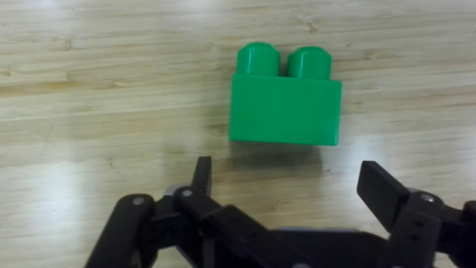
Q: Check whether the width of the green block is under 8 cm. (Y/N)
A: Y
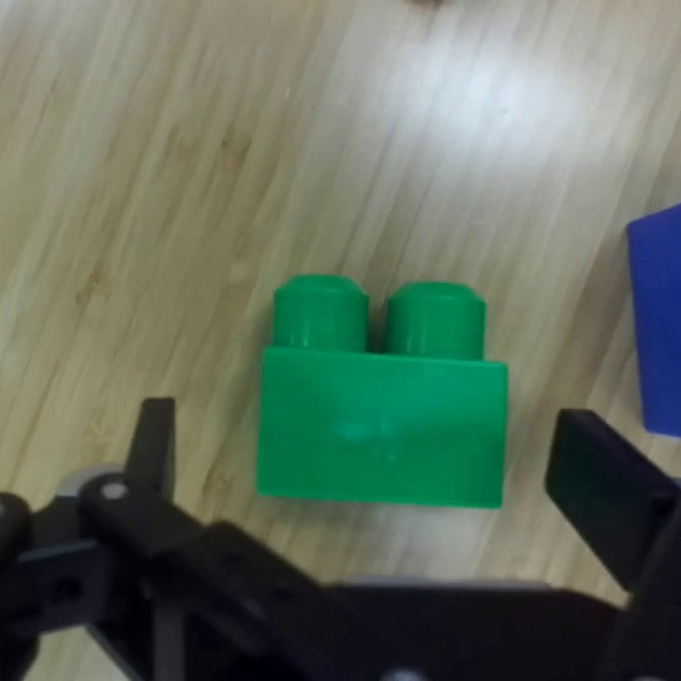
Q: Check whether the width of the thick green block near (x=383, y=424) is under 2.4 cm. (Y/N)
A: N
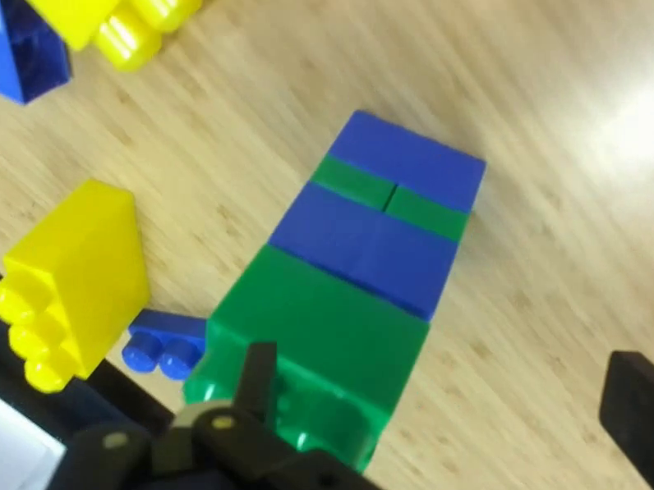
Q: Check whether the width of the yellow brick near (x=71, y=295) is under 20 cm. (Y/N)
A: Y
